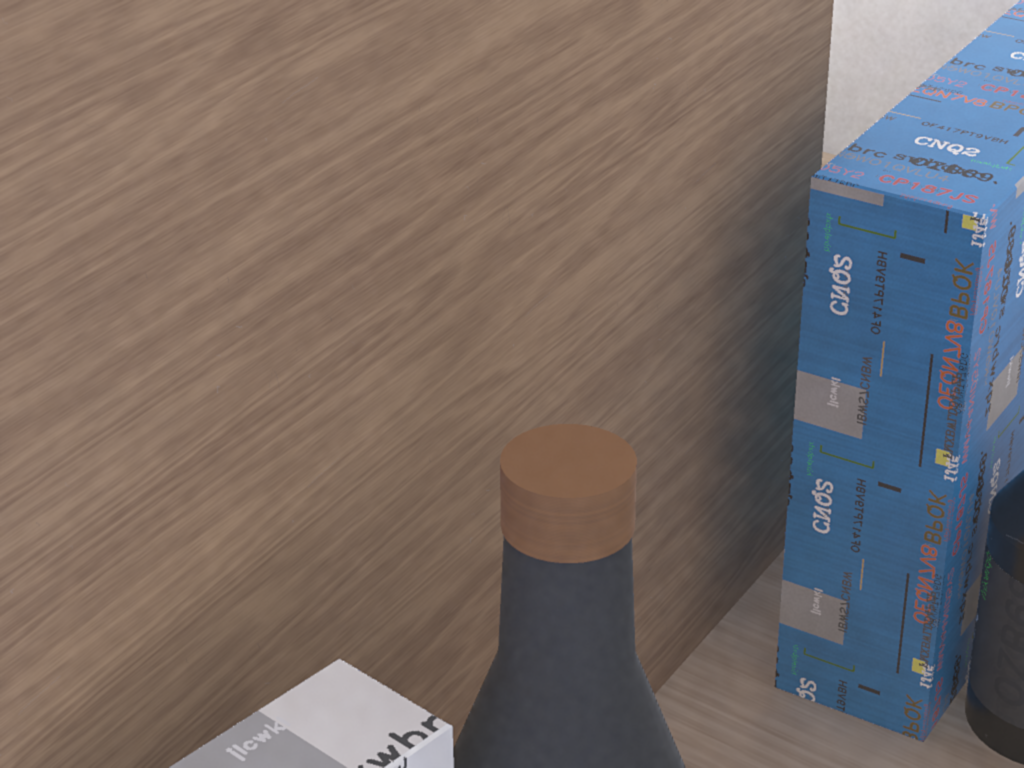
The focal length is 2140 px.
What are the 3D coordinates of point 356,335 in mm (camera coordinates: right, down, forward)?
(-38, -12, 527)

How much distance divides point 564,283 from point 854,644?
19.7cm

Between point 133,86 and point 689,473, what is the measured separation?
346 mm

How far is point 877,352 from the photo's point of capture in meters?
0.68

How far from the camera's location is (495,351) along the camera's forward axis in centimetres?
59.1

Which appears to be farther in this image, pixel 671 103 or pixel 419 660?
pixel 671 103

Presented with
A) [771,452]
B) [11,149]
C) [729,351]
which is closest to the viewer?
[11,149]

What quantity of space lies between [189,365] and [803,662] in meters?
0.34

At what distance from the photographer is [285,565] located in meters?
0.53

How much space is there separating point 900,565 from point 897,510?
2.1 cm

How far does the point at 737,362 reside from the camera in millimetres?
745

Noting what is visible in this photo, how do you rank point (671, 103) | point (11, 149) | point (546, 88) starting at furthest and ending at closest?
point (671, 103) > point (546, 88) > point (11, 149)

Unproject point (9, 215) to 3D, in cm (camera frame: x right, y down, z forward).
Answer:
(-9.6, -3.2, 40.9)

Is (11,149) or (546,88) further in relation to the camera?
(546,88)

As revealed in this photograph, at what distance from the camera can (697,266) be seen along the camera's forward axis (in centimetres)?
69.4

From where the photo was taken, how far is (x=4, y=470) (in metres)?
0.43

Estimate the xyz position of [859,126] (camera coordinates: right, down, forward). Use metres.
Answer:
(0.184, -0.137, 1.137)

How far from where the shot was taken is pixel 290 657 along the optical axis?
0.54 m

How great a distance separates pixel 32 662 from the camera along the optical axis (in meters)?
0.45

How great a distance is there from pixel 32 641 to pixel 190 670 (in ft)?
0.20

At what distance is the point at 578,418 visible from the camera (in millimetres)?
648

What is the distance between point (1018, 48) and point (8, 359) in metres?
0.44
